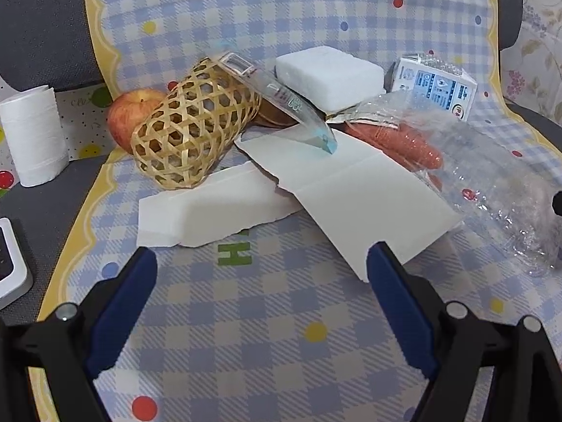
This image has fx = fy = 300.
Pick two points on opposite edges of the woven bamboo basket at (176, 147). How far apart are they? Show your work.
Actual size ≈ 6.7 cm
Opposite edges: (162, 103), (223, 151)
Apparent size = √((223 - 162)² + (151 - 103)²) = 78 px
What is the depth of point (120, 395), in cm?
12.0
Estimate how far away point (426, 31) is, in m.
0.336
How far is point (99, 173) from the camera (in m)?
0.297
